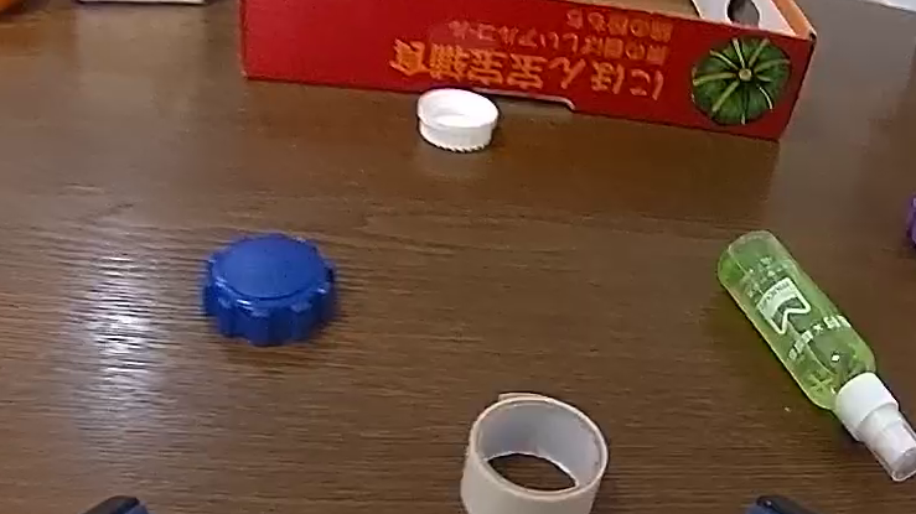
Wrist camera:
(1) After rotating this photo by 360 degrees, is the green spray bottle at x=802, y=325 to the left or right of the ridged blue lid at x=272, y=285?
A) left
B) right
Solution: B
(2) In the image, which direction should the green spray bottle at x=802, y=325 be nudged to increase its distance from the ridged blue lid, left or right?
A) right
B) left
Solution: A
